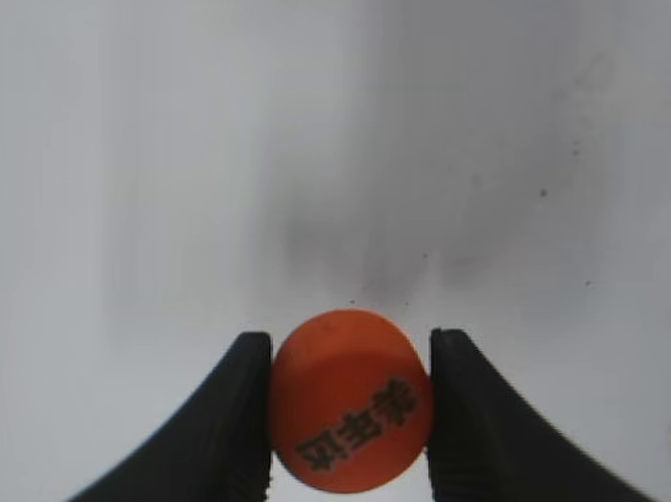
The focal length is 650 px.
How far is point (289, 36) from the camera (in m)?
0.137
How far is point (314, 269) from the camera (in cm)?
14.4
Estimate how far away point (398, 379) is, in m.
0.106
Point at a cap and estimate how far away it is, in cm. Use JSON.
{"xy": [350, 403], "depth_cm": 10.6}
